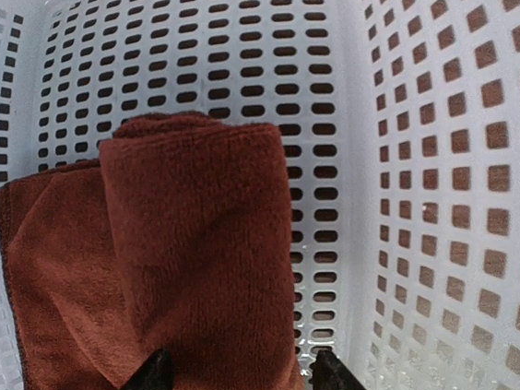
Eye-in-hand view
### If the camera swivels sideways, in which direction, left or right, is the white perforated basket near (390, 76) lost before it is ever centred?
(A) left
(B) right
A

### Starting at the middle of the photo, does the path to the rust-red towel near (142, 249) head towards or away from the left border?
(A) towards
(B) away from
A

### Suppose a robot drags the rust-red towel near (142, 249) a little to the left. Relative to the image, is that away from the centre or toward the centre?
(A) away from the centre
(B) toward the centre
A

